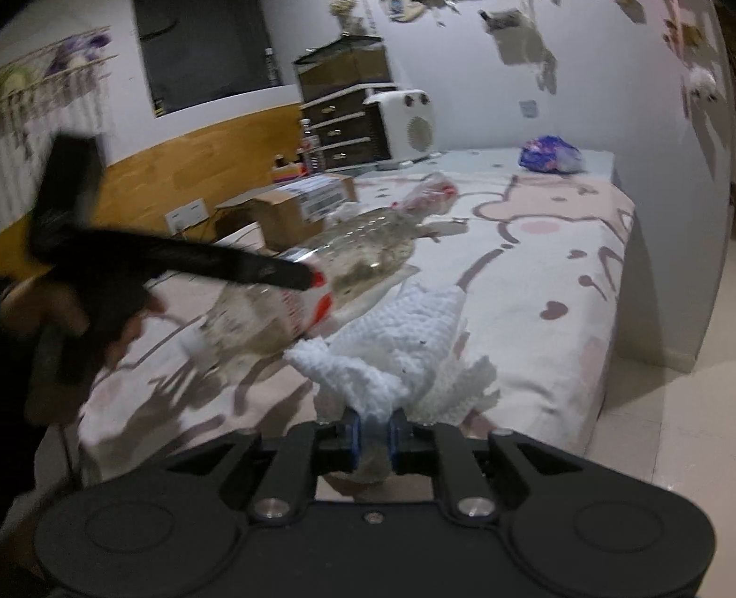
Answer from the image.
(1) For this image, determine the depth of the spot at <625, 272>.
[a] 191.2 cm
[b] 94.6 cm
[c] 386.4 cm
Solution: [b] 94.6 cm
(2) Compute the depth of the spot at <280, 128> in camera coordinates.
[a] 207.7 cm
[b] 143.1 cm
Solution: [b] 143.1 cm
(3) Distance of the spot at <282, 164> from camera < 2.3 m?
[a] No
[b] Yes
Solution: [b] Yes
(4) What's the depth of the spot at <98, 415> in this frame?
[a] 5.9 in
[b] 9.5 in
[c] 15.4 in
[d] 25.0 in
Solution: [b] 9.5 in
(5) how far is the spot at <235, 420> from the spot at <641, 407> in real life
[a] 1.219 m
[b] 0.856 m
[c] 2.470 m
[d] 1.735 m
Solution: [a] 1.219 m
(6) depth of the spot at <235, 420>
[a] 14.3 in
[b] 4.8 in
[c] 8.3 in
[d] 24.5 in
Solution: [c] 8.3 in
